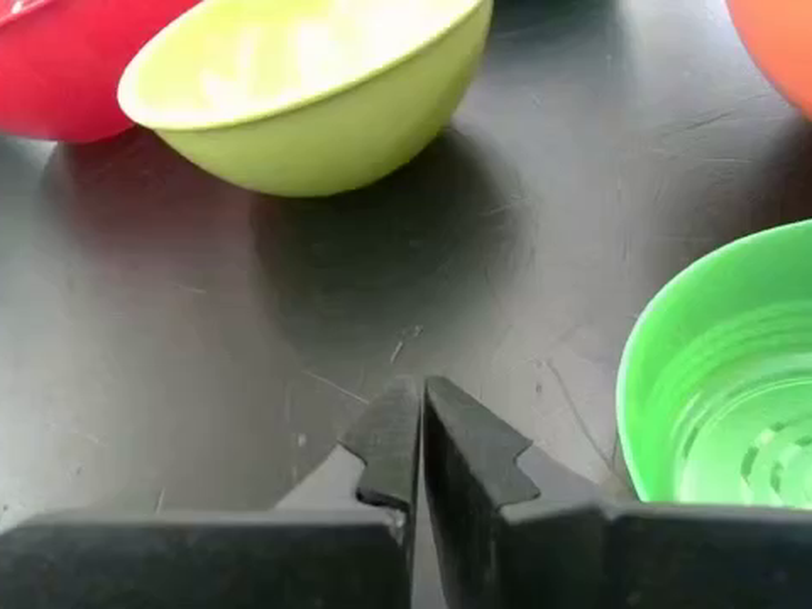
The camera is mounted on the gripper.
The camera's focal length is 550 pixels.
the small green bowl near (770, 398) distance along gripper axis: 2.5 centimeters
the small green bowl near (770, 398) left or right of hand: right
